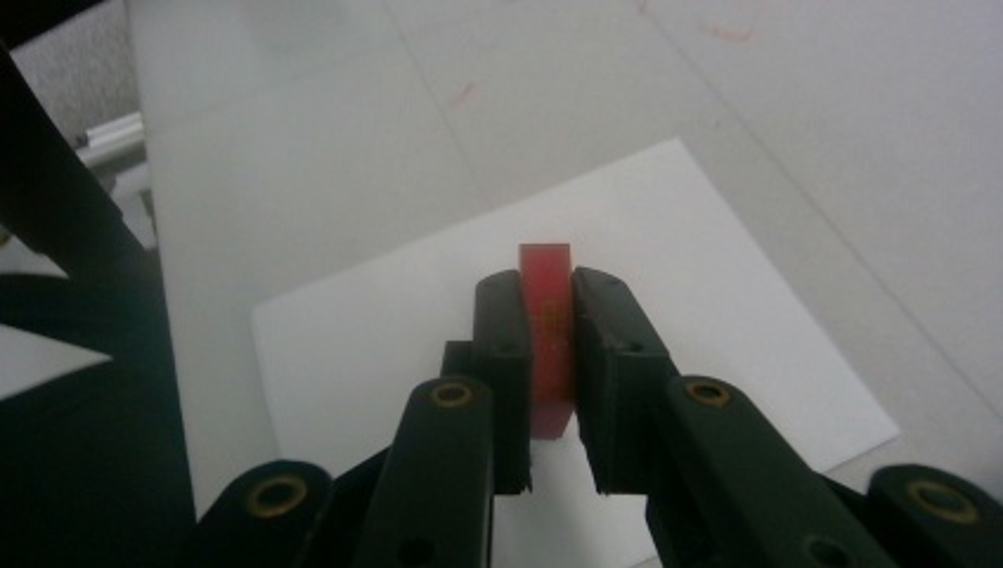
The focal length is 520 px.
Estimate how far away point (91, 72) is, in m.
1.05
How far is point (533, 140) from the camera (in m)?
0.18
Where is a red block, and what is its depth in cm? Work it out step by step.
Position in the image: (545, 259)
Endpoints: (545, 244), (550, 438)
Apparent span = √((550 - 545)² + (438 - 244)²) = 194 px
Actual span ≈ 3.9 cm
Distance = focal length · actual span / apparent span = 520 · 3.9 / 194 = 10.5 cm
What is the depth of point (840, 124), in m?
0.17
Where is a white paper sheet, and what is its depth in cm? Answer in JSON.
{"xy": [353, 334], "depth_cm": 15.2}
